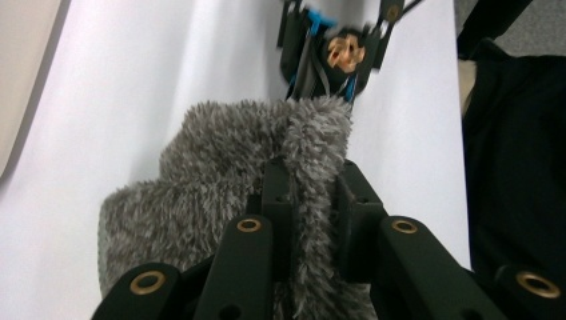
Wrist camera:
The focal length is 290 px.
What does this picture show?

A black robotic gripper pinches a fuzzy grey item above a white surface, with another dark mechanical device with blue parts near the top.

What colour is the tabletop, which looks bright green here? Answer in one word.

White

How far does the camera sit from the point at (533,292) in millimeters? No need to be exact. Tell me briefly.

52 millimetres.

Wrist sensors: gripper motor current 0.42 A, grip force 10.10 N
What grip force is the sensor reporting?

10.10 N

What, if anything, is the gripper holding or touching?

It is gripping a soft, fuzzy grey item.

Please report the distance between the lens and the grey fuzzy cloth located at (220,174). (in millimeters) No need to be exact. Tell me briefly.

Around 124 millimetres.

